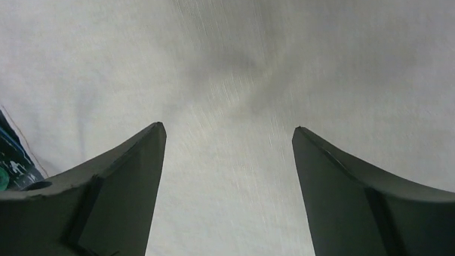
What is the lateral distance, with direction, from the gripper tips to the cloth at (237,27)? I need it in centimetres. Digits only. Use signs: + is right.
Answer: 0.6
How far does the hand need to go straight ahead to be even with the cloth at (237,27)? I need it in centimetres. Digits only.
Answer: 5.1
